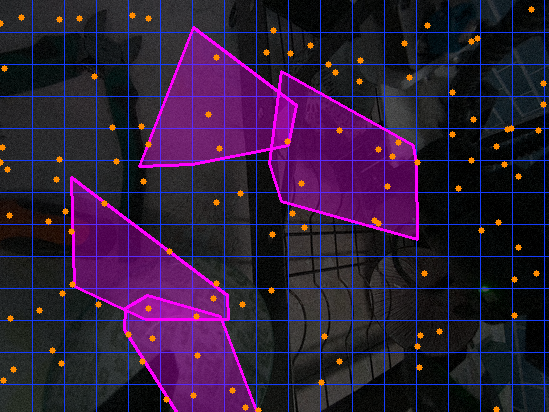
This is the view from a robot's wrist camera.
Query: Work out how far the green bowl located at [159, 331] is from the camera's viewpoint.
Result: The green bowl located at [159, 331] has a depth from the camera of 16.8 cm.
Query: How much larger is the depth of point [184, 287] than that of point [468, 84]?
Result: Taking point [468, 84] as the reference, point [184, 287] is farther away by 7.4 cm.
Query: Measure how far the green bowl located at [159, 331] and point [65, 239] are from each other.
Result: The vector from the green bowl located at [159, 331] to point [65, 239] has a length of 8.2 cm.
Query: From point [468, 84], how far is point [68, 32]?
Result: The actual distance between point [468, 84] and point [68, 32] is close to 26.4 cm.
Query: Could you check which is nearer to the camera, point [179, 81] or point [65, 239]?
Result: Of point [179, 81] and point [65, 239], the one in front from the camera's view is point [65, 239].
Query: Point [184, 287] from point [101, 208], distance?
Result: The segment joining point [184, 287] and point [101, 208] has a length of 8.1 cm.
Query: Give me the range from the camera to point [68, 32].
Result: Point [68, 32] sits 19.3 cm from the camera.
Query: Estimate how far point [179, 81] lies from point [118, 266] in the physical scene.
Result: The segment joining point [118, 266] and point [179, 81] has a length of 16.0 cm.
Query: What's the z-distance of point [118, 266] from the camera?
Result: From where the picture was taken, point [118, 266] is about 17.3 cm away.
